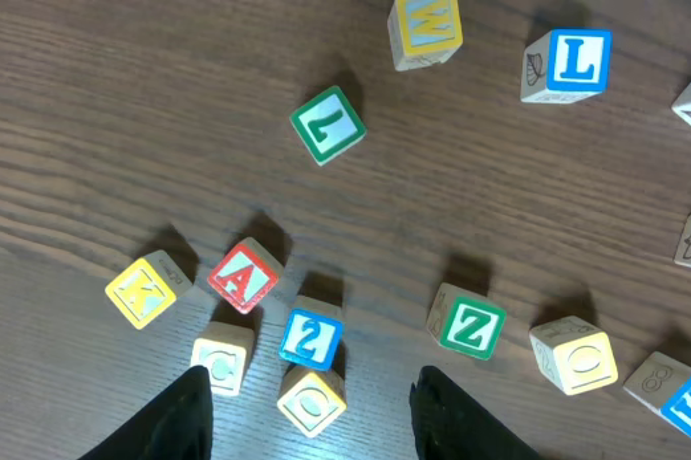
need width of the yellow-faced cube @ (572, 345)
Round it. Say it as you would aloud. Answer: Four centimetres.
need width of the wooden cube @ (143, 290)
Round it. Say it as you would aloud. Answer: Four centimetres.
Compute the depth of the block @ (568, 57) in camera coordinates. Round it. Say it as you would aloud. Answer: Twenty-one centimetres.
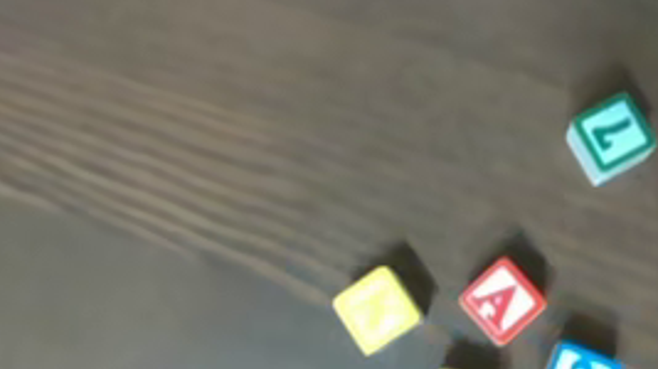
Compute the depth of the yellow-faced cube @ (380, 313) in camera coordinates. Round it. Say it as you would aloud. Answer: Thirty-seven centimetres.
